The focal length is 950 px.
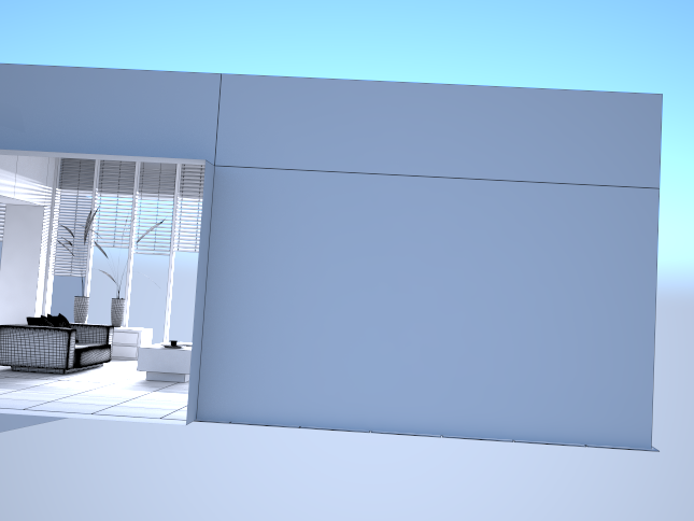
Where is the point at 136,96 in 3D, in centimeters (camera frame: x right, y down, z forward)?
(-189, -147, 850)

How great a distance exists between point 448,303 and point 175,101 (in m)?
3.01

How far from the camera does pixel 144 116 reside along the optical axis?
27.8ft

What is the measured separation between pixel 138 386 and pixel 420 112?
463 centimetres

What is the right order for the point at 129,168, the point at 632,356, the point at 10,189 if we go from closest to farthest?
the point at 632,356 → the point at 10,189 → the point at 129,168

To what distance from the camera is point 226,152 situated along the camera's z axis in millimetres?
8417

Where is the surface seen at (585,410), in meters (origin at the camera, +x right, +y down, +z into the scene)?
(2.04, 1.28, 8.10)

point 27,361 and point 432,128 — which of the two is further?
point 27,361

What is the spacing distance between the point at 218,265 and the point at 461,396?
7.86 ft

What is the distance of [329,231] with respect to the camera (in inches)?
328

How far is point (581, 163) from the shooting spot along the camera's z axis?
8183 mm

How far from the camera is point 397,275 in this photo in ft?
27.1

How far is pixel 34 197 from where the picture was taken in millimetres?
14232

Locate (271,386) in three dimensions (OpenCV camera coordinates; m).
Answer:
(-0.65, 1.09, 8.31)

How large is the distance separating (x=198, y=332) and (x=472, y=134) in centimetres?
294

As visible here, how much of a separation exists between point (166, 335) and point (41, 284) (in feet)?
6.79

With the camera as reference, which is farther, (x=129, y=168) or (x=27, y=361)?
(x=129, y=168)

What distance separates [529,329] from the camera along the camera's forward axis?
26.8 feet

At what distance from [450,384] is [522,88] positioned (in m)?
2.66

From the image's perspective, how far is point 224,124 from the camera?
27.7ft

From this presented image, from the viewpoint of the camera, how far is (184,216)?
14.8 metres

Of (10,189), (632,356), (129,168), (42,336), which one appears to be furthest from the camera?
(129,168)
